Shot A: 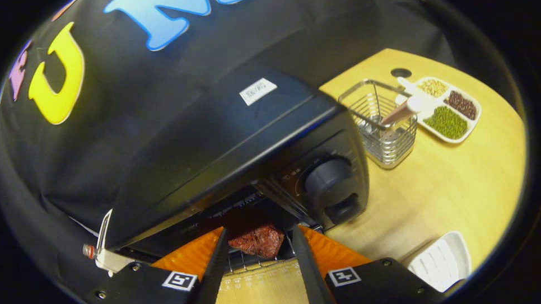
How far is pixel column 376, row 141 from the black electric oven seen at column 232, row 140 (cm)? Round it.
~20cm.
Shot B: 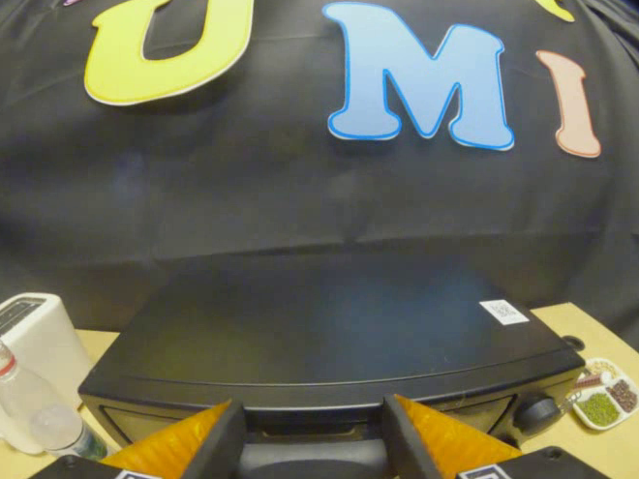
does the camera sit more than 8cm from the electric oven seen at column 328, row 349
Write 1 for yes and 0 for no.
1
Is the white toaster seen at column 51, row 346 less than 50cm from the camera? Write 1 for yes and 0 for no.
1
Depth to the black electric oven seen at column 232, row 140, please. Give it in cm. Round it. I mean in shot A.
~12cm.
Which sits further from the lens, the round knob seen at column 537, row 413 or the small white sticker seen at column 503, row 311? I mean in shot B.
The small white sticker.
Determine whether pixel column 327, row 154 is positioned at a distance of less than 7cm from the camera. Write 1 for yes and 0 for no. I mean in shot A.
0
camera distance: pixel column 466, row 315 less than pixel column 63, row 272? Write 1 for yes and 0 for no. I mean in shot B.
1
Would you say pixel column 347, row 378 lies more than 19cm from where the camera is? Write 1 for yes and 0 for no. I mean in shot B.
0
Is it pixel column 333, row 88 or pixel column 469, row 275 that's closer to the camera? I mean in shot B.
Pixel column 469, row 275.
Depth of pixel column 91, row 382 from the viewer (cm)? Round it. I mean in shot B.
~13cm.
